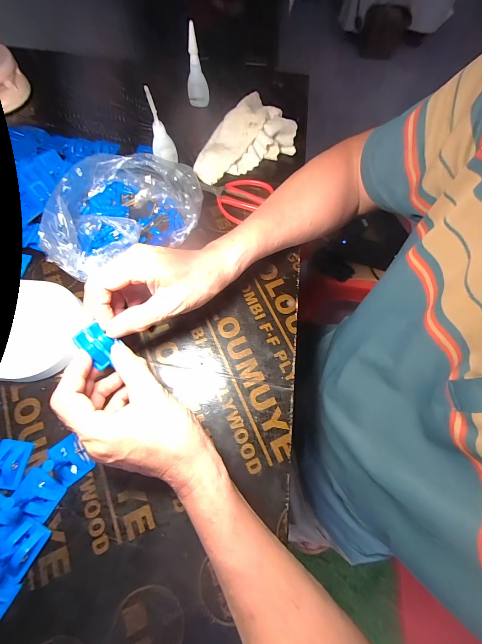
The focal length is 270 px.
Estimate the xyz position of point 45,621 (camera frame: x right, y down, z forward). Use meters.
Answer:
(-0.174, 0.267, 0.243)

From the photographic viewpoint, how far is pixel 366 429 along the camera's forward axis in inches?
12.69

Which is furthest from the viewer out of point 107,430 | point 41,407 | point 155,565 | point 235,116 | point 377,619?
point 377,619

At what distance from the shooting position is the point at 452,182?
23.4cm

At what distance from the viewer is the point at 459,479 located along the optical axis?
224 mm

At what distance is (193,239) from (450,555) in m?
0.42

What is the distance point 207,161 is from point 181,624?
1.814 feet

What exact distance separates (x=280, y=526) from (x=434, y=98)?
424 mm

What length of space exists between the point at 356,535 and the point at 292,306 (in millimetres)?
383

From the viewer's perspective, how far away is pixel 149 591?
251 mm

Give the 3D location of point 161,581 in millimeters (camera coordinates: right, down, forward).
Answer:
(-74, 241, 254)

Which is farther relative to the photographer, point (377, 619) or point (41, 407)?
point (377, 619)

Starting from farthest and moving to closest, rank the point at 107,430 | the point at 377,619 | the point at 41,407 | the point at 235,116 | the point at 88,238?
the point at 377,619, the point at 235,116, the point at 88,238, the point at 41,407, the point at 107,430

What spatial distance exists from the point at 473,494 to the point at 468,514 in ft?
0.05

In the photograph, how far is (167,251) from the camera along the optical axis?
0.28 metres

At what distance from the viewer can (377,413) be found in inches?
12.20

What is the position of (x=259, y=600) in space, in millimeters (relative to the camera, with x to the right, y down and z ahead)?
(14, 206, 202)

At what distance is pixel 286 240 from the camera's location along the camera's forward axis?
34.4 cm

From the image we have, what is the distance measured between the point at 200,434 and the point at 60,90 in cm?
63.4

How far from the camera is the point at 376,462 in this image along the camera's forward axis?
303 mm

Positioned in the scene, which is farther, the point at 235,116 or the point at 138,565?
the point at 235,116

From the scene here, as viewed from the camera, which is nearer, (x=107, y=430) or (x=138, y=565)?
(x=107, y=430)

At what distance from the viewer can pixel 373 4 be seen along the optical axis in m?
1.57
